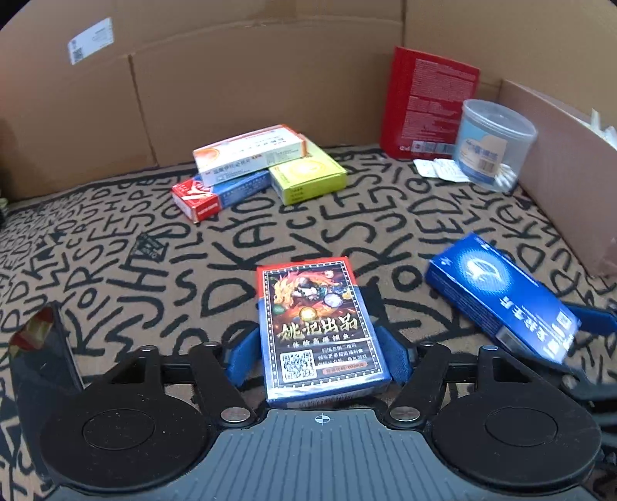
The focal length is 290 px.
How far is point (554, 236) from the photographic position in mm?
231

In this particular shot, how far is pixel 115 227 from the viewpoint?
25.7 cm

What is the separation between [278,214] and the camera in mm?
260

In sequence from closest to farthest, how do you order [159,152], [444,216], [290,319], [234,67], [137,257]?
1. [290,319]
2. [137,257]
3. [444,216]
4. [234,67]
5. [159,152]

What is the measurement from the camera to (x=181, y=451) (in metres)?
0.05

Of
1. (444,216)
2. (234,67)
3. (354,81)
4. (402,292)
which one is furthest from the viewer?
(354,81)

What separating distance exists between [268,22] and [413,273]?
310mm

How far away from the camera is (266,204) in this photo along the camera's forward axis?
0.899ft

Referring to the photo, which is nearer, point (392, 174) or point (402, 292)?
point (402, 292)

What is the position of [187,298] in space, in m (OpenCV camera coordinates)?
(-0.095, 0.026, 0.190)

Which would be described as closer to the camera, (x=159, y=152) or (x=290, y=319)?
(x=290, y=319)

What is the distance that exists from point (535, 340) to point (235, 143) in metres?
0.32

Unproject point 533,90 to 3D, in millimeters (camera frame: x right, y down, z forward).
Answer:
(321, -257, 285)

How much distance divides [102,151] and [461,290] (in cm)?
47.6

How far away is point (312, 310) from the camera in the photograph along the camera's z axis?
0.14 metres

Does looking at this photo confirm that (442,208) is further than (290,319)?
Yes

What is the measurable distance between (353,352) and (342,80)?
0.32m

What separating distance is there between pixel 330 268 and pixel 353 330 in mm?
43

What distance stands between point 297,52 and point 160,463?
14.48 inches

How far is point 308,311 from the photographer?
142 millimetres

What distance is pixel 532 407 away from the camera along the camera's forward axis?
0.05 meters

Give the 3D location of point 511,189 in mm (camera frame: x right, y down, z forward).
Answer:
(240, -90, 295)

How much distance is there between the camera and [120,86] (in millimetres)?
256
